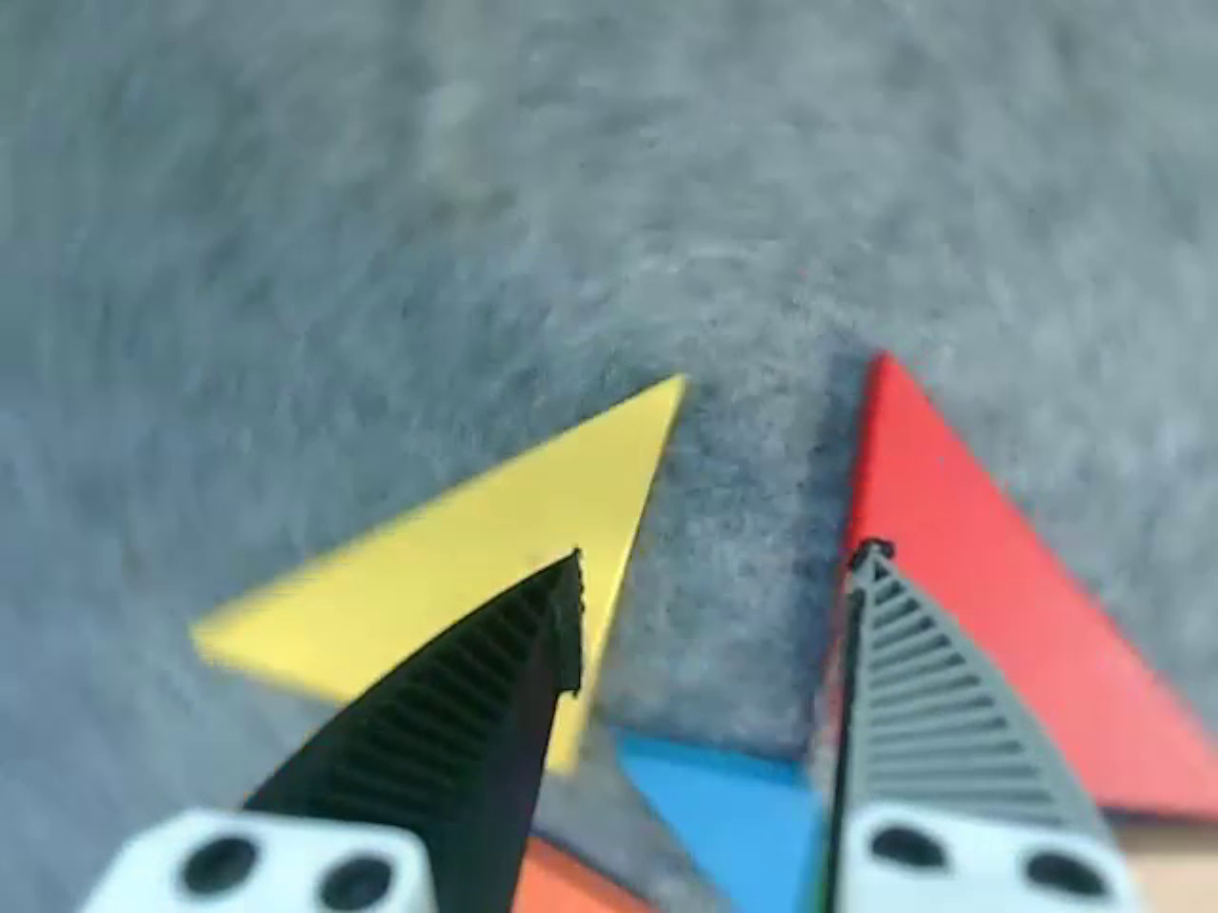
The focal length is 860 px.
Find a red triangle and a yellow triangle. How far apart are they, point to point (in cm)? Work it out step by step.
Red triangle: at (971, 573), depth ≈ 12.9 cm
Yellow triangle: at (459, 552), depth ≈ 13.9 cm
Gap across the image ≈ 7.8 cm
Depth gap = 13.9 - 12.9 = 1.0 cm
Straight-line distance = √(gap across the image² + depth gap²) = √(7.8² + 1.0²) = 7.9 cm
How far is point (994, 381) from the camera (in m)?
0.13
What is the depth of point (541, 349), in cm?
14.1
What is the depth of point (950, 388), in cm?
13.5
